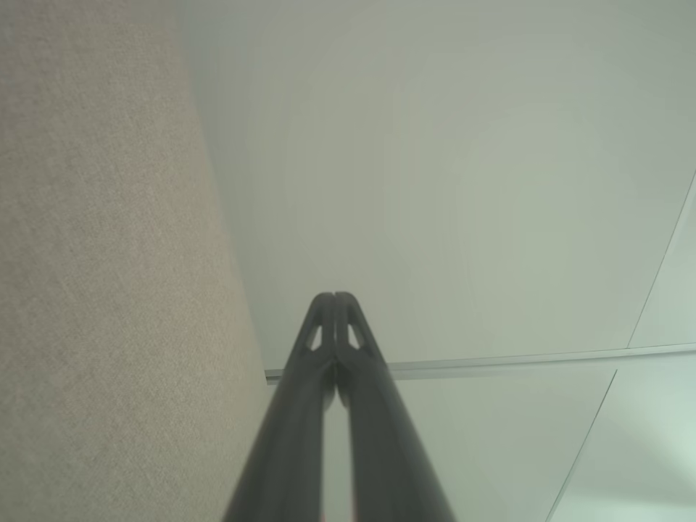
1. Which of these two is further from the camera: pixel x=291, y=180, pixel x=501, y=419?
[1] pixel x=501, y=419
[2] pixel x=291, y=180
1
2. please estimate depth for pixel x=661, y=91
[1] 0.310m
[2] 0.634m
2
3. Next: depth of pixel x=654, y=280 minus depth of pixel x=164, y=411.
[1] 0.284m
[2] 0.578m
2
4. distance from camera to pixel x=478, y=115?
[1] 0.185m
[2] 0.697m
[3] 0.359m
2
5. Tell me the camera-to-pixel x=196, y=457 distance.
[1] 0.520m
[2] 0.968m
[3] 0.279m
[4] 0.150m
3
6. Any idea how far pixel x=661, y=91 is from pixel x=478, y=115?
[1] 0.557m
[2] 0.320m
2
